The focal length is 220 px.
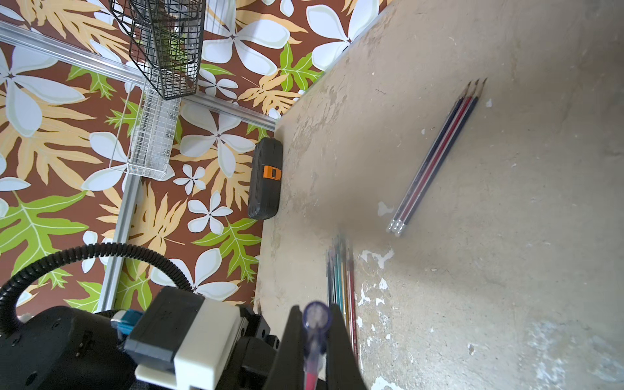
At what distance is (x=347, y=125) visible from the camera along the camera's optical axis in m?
0.432

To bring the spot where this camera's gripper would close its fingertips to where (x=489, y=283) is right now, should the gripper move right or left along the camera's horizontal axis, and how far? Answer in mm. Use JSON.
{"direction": "right", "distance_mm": 164}

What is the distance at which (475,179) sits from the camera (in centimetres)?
22.3

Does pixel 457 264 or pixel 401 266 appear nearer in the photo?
pixel 457 264

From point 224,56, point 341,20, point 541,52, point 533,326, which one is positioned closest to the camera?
point 533,326

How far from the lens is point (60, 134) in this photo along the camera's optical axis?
0.602 m

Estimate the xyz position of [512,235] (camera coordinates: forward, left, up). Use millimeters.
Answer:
(192, -177, -33)

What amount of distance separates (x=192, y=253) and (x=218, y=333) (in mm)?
724

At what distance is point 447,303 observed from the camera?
0.229 m

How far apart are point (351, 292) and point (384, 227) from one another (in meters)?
0.114

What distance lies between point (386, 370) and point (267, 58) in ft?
2.161

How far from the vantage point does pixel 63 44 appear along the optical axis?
597 millimetres

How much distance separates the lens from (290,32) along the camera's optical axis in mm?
494

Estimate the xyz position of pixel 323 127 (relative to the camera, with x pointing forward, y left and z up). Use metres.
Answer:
(0.516, -0.030, 0.146)

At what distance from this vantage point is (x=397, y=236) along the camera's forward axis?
0.949 ft

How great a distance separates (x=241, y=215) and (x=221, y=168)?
179 millimetres

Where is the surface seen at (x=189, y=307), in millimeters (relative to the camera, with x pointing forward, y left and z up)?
(119, 66, -58)

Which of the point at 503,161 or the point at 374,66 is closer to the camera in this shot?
the point at 503,161

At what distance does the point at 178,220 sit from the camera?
2.383 feet

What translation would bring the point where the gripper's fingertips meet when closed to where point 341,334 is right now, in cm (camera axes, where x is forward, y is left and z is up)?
(-1.9, -1.0, 0.5)

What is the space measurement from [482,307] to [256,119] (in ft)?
2.753

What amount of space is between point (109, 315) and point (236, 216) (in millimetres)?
666

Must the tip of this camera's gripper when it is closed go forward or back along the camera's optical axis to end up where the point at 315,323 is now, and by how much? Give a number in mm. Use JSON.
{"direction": "back", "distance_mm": 19}

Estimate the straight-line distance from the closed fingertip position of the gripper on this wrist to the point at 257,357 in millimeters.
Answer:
107

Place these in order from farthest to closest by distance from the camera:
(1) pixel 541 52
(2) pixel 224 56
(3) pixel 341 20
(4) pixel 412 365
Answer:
(2) pixel 224 56 → (3) pixel 341 20 → (4) pixel 412 365 → (1) pixel 541 52

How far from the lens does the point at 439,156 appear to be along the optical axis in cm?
25.8

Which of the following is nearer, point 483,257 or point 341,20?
point 483,257
